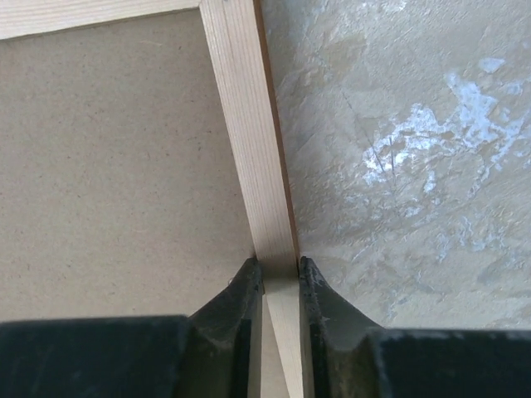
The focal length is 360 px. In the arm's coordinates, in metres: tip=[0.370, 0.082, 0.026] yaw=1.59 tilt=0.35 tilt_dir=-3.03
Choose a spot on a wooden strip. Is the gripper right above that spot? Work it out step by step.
Wooden strip: at (230, 21)
Going straight down, the gripper lands at: (283, 256)
Error right in the image ≈ -0.015 m
Error up in the image ≈ 0.090 m
Image right, in the arm's axes = (cos(yaw), sin(yaw)) = (cos(1.59), sin(1.59)) = (-0.019, 1.000)
Image up, in the arm's axes = (-sin(yaw), cos(yaw)) = (-1.000, -0.019)
Move = error right · image right + error up · image up = -0.015 · (-0.019, 1.000) + 0.090 · (-1.000, -0.019) = (-0.090, -0.017) m
Goal = tip + move = (0.370, 0.082) + (-0.090, -0.017) = (0.280, 0.065) m
Distance to move = √((-0.090)² + (-0.017)²) = 0.092 m
Lined up (within 0.02 m)? 0.092 ≥ 0.02, so no
